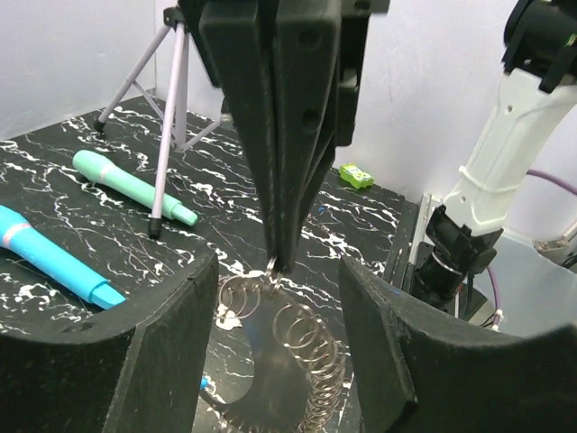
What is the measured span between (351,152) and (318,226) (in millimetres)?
255

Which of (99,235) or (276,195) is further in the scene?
(99,235)

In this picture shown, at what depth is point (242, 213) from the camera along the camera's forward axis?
2.006 feet

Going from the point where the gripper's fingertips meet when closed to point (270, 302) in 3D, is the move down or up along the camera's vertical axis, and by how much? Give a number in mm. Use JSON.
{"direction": "down", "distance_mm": 24}

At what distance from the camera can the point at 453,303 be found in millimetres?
538

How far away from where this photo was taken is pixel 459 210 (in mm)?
454

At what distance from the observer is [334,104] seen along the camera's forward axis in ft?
0.56

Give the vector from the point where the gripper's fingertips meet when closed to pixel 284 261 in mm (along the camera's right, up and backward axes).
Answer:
(3, -3, -28)

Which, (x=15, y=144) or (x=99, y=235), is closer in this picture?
(x=99, y=235)

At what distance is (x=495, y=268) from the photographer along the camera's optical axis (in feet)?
2.11

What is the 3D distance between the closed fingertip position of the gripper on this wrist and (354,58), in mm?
102

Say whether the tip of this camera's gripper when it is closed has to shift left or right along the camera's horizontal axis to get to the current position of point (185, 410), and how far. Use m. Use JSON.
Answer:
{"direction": "left", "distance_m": 0.026}

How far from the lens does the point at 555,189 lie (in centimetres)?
68.6

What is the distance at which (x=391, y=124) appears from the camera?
2.420 feet

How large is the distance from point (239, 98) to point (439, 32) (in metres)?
0.63

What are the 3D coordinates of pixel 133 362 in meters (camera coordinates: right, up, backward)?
(-0.028, -0.027, -0.066)

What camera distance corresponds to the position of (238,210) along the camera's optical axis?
0.62m

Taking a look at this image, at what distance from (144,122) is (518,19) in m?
0.71

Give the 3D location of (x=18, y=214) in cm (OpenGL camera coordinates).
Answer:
(-34.2, 0.7, -45.3)

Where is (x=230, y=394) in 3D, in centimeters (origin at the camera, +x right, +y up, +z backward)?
(-5.4, -18.4, -37.0)

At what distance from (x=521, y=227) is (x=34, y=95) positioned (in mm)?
1019

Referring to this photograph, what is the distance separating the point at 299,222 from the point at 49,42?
721 mm

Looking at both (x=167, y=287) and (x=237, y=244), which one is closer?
(x=167, y=287)

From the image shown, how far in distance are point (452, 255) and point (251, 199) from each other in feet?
1.13

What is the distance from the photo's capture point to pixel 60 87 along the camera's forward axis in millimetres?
707

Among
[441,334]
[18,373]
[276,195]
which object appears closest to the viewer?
[18,373]

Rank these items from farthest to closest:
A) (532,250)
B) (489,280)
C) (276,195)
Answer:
(532,250), (489,280), (276,195)
